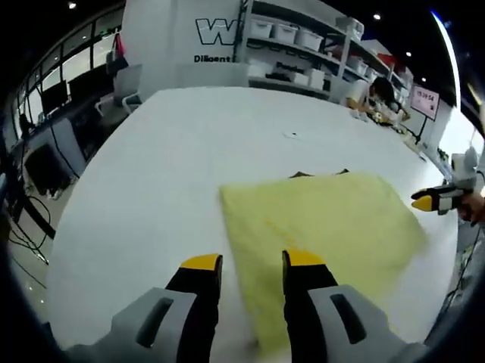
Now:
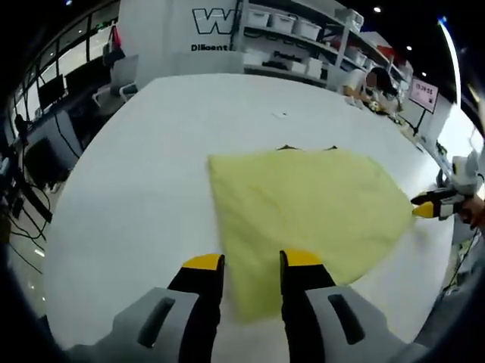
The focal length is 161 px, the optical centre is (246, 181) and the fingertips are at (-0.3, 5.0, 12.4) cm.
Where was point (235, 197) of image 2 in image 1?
[250, 234]
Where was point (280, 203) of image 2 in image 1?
[294, 234]
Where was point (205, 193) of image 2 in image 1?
[218, 228]
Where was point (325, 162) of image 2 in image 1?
[337, 187]
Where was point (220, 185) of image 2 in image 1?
[233, 220]
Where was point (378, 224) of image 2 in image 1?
[388, 249]
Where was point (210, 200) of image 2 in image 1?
[224, 237]
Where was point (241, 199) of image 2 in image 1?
[255, 233]
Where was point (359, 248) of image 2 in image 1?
[370, 275]
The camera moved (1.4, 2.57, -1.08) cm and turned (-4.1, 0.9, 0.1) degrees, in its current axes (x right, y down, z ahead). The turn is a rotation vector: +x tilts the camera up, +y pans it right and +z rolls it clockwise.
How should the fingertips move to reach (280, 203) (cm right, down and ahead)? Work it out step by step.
In image 1: (294, 234)
Lens distortion: too large to triangulate
Depth by eye ≈ 17.9 cm
Right of the camera = (x − centre x) × depth ÷ focal length = (280 − 246) × 17.9 ÷ 161 = 3.8 cm
Down from the camera = (y − centre y) × depth ÷ focal length = (203 − 181) × 17.9 ÷ 161 = 2.4 cm
Offset = (right, down, depth) − fingertips = (3.8, 2.4, 17.9) − (-0.3, 5.0, 12.4) = (4.1, -2.6, 5.5) cm
Would closing now pinch that exact spot? no
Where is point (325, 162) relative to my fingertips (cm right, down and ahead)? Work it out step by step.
In image 1: (337, 187)
Lens distortion: too large to triangulate
Depth by eye ≈ 25.2 cm
Right of the camera ≈ 13.6 cm
Down from the camera ≈ -3.3 cm
Offset = (right, down, depth) − fingertips = (13.6, -3.3, 25.2) − (-0.3, 5.0, 12.4) = (13.9, -8.3, 12.8) cm
Would closing now pinch that exact spot? no
